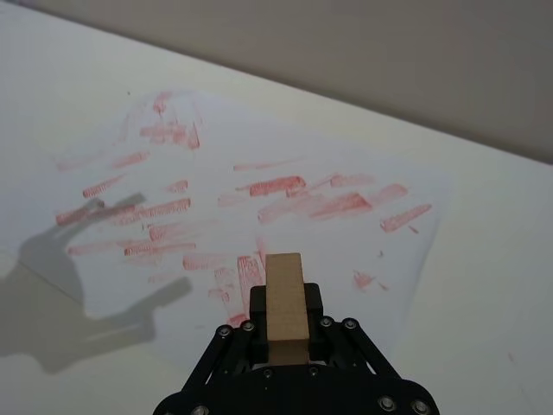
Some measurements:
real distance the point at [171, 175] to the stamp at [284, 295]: 153 millimetres
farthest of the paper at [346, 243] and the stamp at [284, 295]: the paper
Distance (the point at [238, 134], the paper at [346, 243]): 133 millimetres
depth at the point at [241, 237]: 229 millimetres
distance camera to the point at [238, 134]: 287 millimetres
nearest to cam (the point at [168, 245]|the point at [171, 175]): the point at [168, 245]
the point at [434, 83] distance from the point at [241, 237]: 192 millimetres
